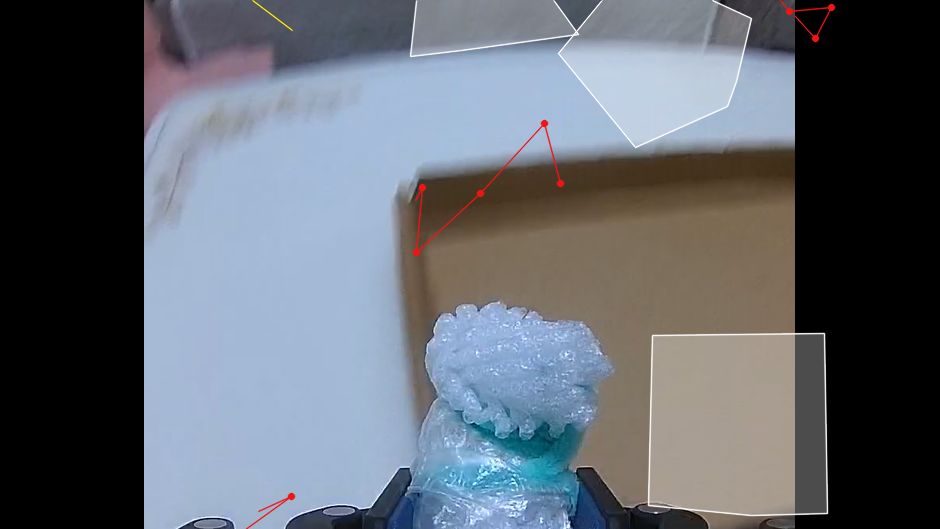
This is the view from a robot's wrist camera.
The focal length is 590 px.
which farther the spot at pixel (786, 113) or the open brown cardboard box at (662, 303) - The spot at pixel (786, 113).
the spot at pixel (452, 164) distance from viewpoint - 0.42 metres.
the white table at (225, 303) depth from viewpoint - 0.35 metres.
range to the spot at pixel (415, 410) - 0.29 metres.
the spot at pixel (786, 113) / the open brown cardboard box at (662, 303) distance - 0.26 metres.
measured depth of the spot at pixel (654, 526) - 0.10 metres.
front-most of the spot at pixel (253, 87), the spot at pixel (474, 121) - The spot at pixel (474, 121).
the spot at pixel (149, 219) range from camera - 0.41 metres.
